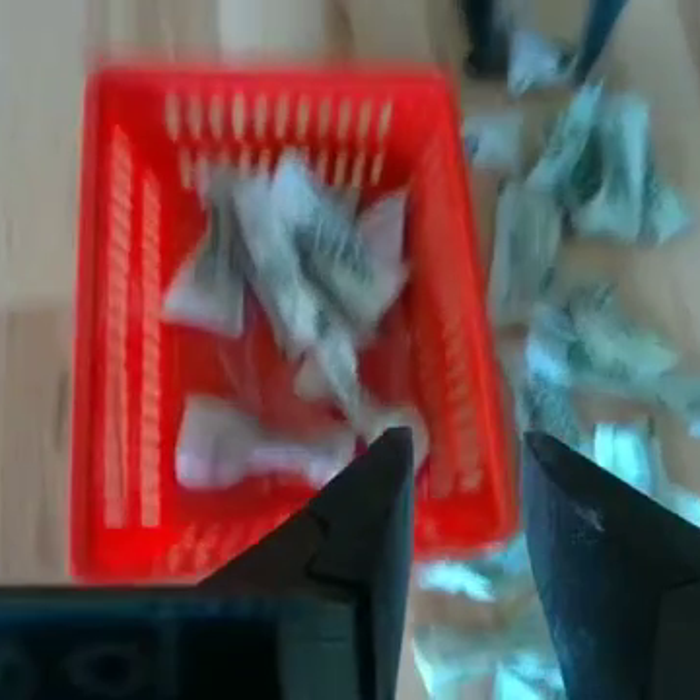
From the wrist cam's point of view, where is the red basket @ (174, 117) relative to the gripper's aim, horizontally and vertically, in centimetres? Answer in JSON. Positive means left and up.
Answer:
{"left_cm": 9.2, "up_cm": 5.9}
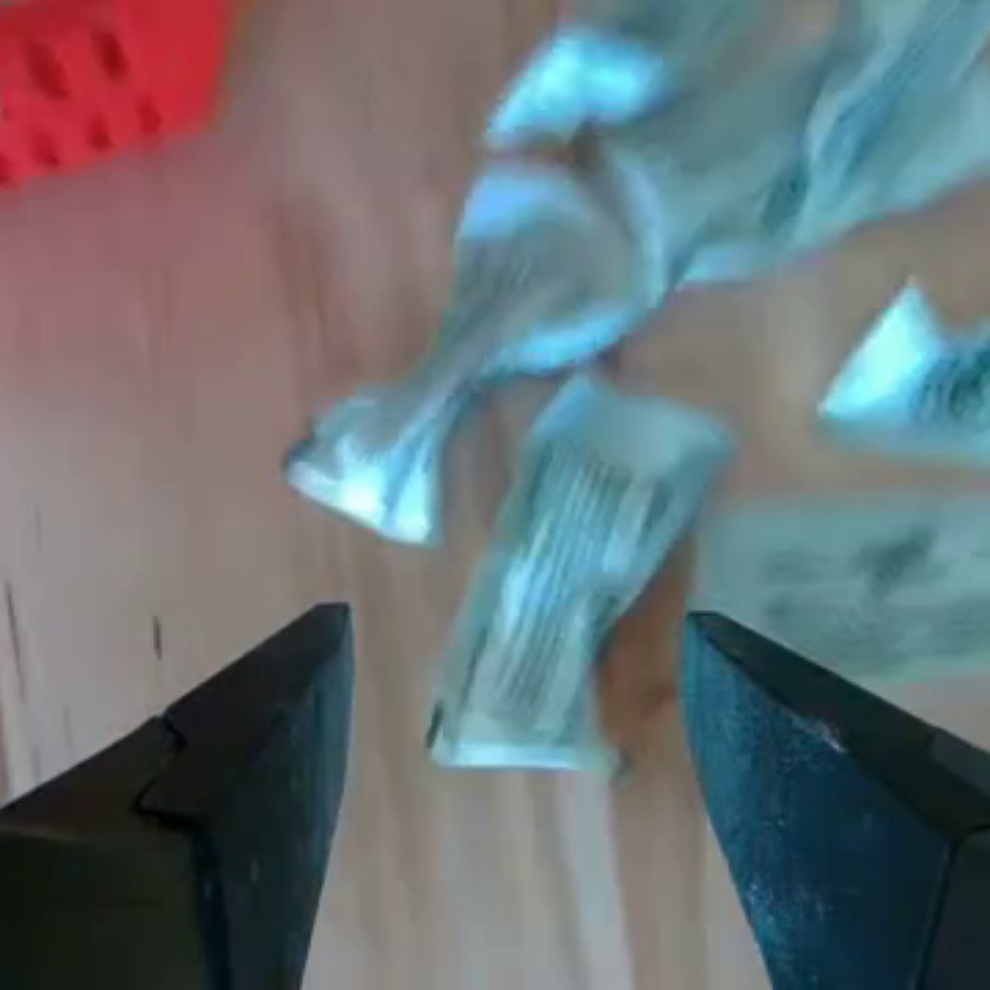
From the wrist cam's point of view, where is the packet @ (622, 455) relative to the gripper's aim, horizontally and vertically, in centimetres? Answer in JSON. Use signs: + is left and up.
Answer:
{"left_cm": -1.7, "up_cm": 1.5}
